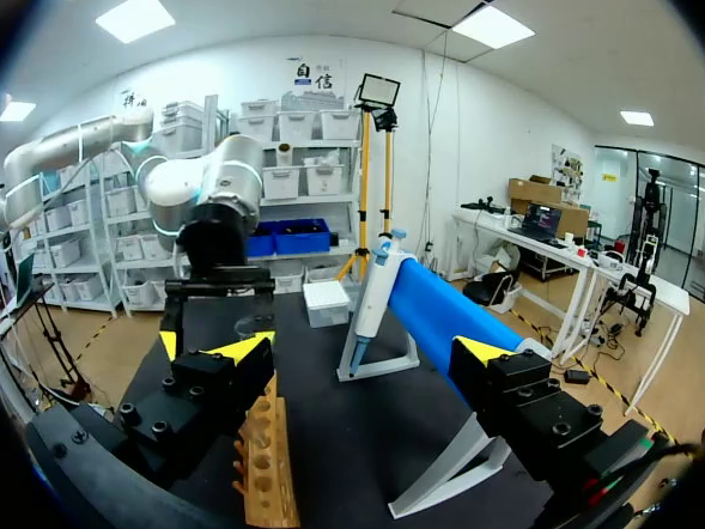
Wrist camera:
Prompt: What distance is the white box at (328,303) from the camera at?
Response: Approximately 24.1 inches

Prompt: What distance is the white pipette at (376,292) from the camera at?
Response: Approximately 12.0 inches

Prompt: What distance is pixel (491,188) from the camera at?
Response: Approximately 106.2 inches

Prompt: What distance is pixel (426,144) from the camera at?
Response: Approximately 92.5 inches

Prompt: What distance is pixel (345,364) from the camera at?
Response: Approximately 17.5 inches

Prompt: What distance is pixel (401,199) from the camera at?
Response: Approximately 98.0 inches

